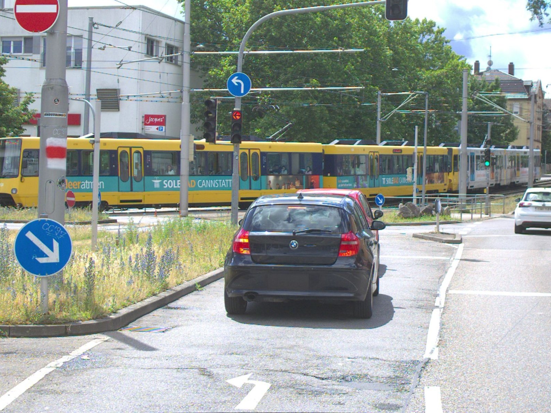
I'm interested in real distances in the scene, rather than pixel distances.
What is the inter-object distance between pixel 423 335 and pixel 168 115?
67.2 m

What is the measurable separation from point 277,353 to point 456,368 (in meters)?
1.67

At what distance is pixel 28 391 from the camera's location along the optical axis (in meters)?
8.71

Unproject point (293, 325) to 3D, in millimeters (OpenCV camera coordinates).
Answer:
(197, 1310, 13136)

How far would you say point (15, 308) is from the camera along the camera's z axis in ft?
39.9

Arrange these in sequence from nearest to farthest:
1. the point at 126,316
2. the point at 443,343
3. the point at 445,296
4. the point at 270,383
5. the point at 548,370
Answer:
1. the point at 270,383
2. the point at 548,370
3. the point at 443,343
4. the point at 126,316
5. the point at 445,296

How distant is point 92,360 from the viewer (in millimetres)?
10131

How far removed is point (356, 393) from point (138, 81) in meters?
71.1

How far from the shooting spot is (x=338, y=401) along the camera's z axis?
852 centimetres

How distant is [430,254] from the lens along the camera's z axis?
2613 centimetres

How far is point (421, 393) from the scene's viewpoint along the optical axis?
8967 millimetres

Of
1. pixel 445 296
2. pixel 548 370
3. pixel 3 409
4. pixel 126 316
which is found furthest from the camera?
pixel 445 296

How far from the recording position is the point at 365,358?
34.8 ft

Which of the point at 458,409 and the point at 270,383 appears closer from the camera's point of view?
the point at 458,409

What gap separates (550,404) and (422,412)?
1.01 m

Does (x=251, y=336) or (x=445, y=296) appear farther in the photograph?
(x=445, y=296)

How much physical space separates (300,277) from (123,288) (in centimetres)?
245

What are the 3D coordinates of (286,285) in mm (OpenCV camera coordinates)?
(117, 870, 13104)

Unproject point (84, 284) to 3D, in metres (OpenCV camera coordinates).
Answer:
(-2.36, 0.97, 14.61)

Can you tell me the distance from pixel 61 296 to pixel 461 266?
38.7 ft

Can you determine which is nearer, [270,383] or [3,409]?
[3,409]

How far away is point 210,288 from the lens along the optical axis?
16.7 m

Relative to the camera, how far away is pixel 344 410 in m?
8.26
